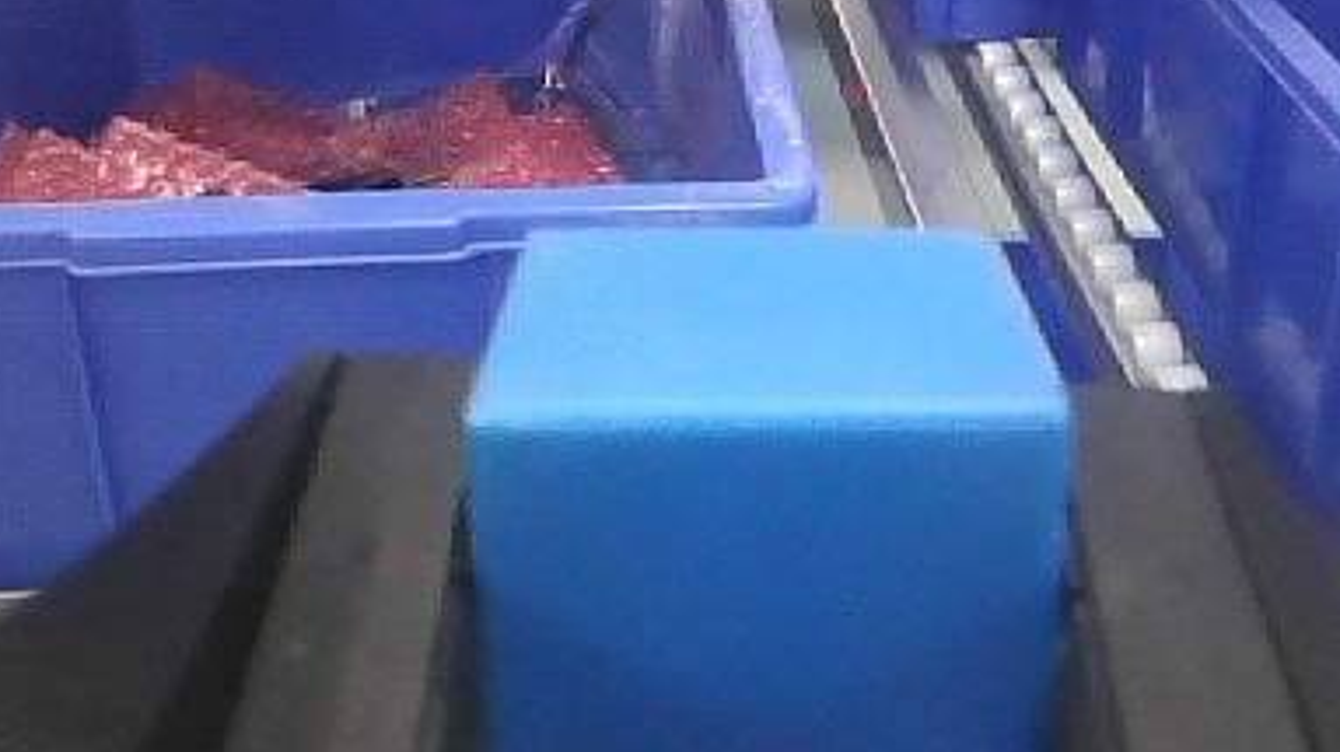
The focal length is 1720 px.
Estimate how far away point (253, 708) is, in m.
0.084
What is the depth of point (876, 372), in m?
0.095
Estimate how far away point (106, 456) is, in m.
0.593
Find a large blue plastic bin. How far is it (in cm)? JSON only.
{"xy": [267, 246], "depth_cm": 54.3}
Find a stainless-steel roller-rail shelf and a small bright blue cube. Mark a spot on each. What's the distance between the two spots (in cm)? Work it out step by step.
Stainless-steel roller-rail shelf: pixel (1082, 218), depth: about 88.3 cm
Small bright blue cube: pixel (771, 564), depth: about 9.6 cm
Gap across the image: about 18.7 cm
Depth gap = 88.3 - 9.6 = 78.7 cm
Total distance = sqrt(gap across the image^2 + depth gap^2) = sqrt(18.7^2 + 78.7^2) = 80.9 cm
